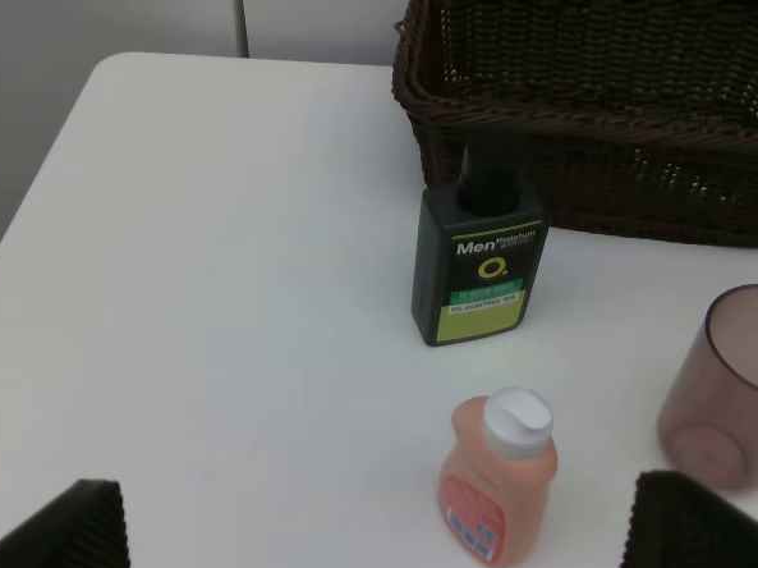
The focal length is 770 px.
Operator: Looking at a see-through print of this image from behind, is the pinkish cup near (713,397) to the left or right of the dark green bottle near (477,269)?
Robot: left
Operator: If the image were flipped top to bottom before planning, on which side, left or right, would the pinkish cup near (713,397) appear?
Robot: right
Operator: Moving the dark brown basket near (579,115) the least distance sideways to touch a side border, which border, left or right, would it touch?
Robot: right
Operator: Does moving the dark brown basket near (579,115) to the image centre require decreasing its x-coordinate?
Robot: yes
